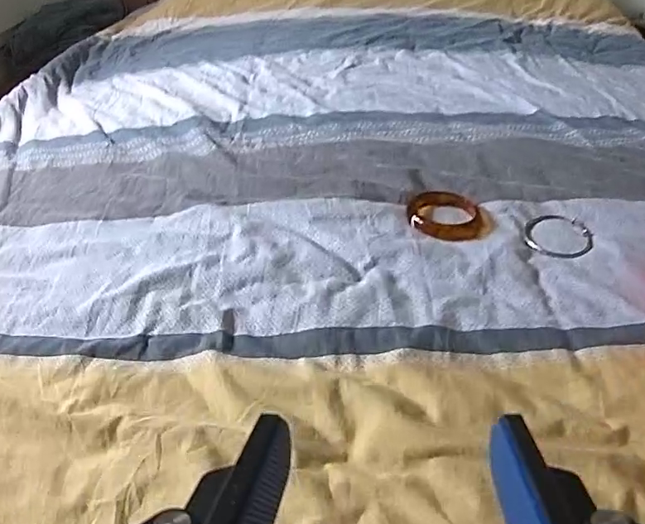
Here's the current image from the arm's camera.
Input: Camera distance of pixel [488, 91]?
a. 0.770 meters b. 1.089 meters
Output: a
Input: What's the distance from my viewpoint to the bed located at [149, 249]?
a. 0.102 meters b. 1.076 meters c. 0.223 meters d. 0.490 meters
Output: d
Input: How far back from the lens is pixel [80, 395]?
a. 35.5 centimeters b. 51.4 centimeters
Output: a
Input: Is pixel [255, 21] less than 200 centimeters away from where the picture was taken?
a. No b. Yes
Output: b
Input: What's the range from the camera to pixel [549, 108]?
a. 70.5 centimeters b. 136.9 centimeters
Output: a
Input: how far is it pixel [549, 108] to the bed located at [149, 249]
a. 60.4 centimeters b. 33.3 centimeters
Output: a
